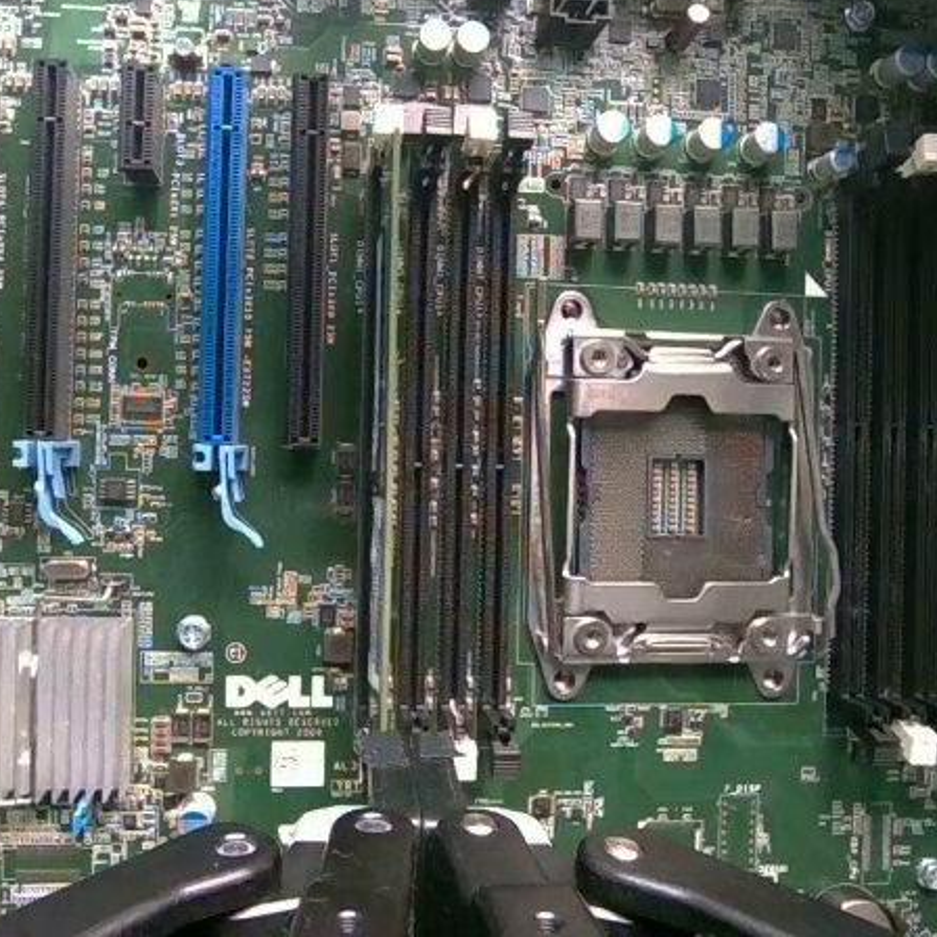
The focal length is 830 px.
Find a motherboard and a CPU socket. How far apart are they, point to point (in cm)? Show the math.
Motherboard: at (312, 352), depth ~ 20.2 cm
CPU socket: at (674, 475), depth ~ 21.1 cm
Gap in the image plane ~ 9.7 cm
Depth gap = 21.1 - 20.2 = 0.9 cm
Total distance = sqrt(gap in the image plane**2 + depth gap**2) = sqrt(9.7**2 + 0.9**2) = 9.7 cm
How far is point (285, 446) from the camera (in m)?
0.202
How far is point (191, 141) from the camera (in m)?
0.204
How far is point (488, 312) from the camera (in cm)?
20.8
